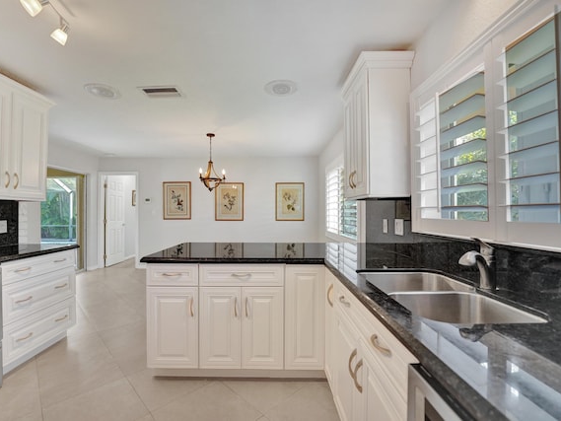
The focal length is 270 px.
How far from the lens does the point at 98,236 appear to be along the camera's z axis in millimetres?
5509

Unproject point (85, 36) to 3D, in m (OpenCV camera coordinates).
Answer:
(-1.31, -1.16, 1.73)

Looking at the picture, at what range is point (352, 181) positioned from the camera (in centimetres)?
213

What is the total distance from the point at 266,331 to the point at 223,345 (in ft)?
1.08

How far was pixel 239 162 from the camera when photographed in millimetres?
5799

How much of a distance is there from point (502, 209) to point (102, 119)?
404 centimetres

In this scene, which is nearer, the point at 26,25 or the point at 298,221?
the point at 26,25

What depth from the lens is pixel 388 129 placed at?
1.87 m

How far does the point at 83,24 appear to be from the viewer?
162 centimetres

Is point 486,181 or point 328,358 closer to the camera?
point 486,181

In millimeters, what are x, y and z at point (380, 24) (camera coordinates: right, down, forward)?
(624, -1175, 1713)

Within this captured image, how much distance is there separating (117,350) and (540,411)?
9.34 feet

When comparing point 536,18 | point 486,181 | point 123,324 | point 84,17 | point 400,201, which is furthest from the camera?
point 123,324

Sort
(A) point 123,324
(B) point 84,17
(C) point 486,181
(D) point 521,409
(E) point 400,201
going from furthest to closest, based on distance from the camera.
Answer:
(A) point 123,324
(E) point 400,201
(B) point 84,17
(C) point 486,181
(D) point 521,409

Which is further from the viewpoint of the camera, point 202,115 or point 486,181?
point 202,115

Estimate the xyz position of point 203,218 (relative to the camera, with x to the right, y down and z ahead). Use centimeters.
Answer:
(-170, 17, 579)

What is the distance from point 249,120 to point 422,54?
6.87 feet

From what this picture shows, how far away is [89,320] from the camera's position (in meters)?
3.00

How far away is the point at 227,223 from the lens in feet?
19.0

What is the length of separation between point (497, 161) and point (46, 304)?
11.1 ft

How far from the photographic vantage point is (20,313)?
80.7 inches

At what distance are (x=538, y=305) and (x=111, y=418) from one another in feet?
7.32

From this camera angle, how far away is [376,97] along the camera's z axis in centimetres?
187
